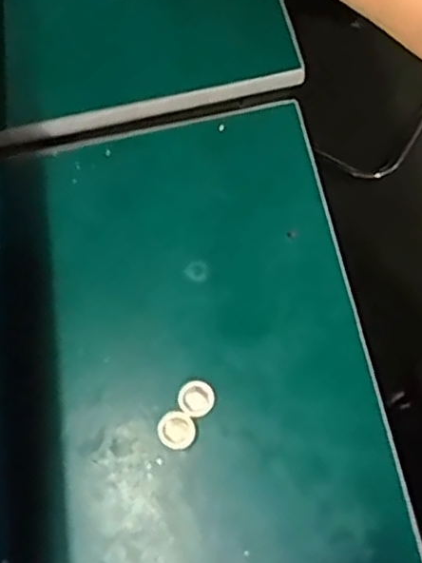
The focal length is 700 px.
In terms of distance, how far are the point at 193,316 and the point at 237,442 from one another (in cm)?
8.0

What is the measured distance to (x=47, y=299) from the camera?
450mm

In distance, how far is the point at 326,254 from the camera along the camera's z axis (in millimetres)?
443

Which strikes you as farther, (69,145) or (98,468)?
(69,145)

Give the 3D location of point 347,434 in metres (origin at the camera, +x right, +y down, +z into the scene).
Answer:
(0.078, 0.086, 0.407)

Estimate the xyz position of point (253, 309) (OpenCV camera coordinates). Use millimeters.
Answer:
(27, 17, 441)

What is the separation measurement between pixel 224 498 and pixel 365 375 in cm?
10.6

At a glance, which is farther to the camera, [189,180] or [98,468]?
[189,180]

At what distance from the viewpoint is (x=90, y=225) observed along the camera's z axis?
46.6cm

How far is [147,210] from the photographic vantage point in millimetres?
468

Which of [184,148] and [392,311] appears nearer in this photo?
[184,148]

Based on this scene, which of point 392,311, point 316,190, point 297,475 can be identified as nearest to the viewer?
point 297,475

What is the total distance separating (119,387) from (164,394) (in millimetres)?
28

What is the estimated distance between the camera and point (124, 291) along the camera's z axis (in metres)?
0.450

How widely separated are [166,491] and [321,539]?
0.090 meters

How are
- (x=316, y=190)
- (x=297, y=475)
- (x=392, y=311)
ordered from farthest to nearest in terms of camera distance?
(x=392, y=311), (x=316, y=190), (x=297, y=475)

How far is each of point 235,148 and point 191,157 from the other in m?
0.031

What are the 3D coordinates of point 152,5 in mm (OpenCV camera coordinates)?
(-50, -233, 571)

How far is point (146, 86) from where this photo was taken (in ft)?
1.994

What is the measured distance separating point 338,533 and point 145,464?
0.114 m

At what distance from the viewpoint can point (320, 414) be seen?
0.414 metres

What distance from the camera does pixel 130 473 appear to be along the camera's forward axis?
418mm

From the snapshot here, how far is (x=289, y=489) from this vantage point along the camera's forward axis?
0.406m
